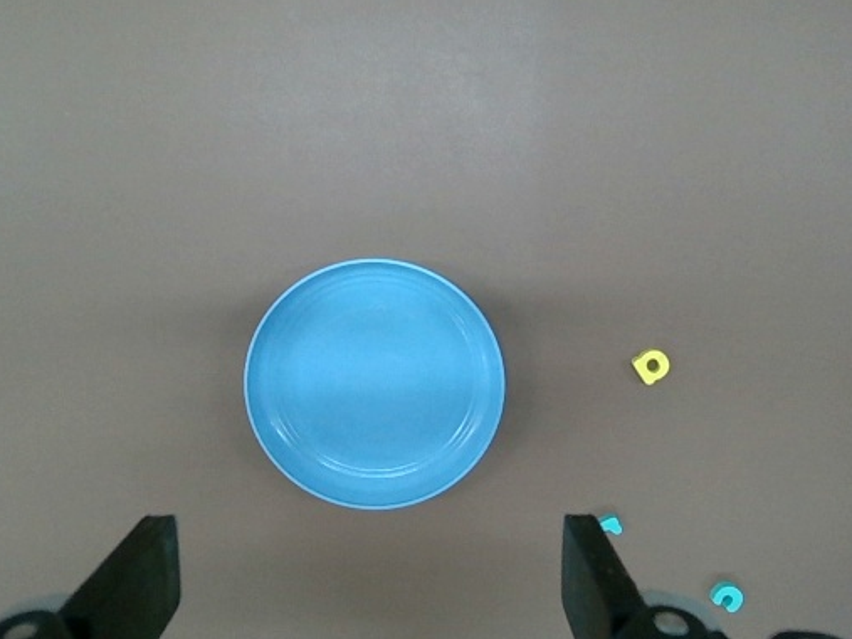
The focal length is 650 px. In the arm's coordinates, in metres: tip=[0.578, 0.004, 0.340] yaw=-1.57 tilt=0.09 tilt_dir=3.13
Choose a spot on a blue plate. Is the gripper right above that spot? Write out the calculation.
Blue plate: at (377, 375)
Going straight down, the gripper lands at: (400, 284)
Gap right in the picture: about -0.020 m
Gap up in the picture: about -0.074 m
Picture right, in the arm's axes = (cos(yaw), sin(yaw)) = (cos(-1.57), sin(-1.57)) = (0.001, -1.000)
Picture up, in the arm's axes = (-sin(yaw), cos(yaw)) = (1.000, 0.001)
Move = gap right * picture right + gap up * picture up = -0.020 * (0.001, -1.000) + (-0.074) * (1.000, 0.001) = (-0.074, 0.020) m
Target = tip + move = (0.578, 0.004) + (-0.074, 0.020) = (0.504, 0.024) m
Length of the move = sqrt((-0.074)^2 + 0.020^2) = 0.077 m
Lined up (within 0.02 m)? 0.077 >= 0.02, so no
